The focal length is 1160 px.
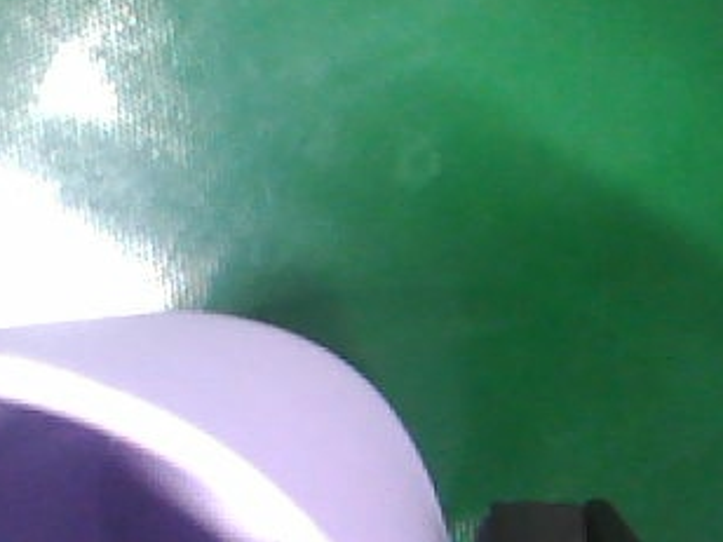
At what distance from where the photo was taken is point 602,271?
17.4cm

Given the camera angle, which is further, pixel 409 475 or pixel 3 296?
pixel 3 296

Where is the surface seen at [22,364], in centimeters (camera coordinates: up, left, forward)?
(-0.6, 2.3, 8.0)

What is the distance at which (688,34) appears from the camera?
16.9 cm

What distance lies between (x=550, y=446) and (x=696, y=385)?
2.4 cm

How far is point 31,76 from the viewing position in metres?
0.18

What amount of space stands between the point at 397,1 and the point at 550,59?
0.02 meters

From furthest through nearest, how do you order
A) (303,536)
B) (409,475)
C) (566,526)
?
(409,475)
(566,526)
(303,536)

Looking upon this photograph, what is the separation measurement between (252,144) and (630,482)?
7.8 centimetres

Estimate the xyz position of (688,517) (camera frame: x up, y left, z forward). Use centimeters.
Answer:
(-3.8, -5.1, 17.8)

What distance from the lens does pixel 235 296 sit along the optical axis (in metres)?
0.18

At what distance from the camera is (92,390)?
79 millimetres

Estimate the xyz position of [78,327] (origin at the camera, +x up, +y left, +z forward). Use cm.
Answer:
(-0.5, 2.7, 11.3)

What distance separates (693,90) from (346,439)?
0.09 m

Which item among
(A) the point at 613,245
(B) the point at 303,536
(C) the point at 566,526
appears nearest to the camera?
(B) the point at 303,536

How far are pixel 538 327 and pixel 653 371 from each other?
0.75 inches

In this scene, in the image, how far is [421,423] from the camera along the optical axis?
179mm

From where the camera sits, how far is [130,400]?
3.11 inches

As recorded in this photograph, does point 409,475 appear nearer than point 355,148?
Yes

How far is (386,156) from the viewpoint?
0.574 ft

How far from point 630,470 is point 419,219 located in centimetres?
5.1

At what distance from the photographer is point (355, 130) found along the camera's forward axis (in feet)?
0.57

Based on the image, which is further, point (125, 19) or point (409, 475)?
point (125, 19)
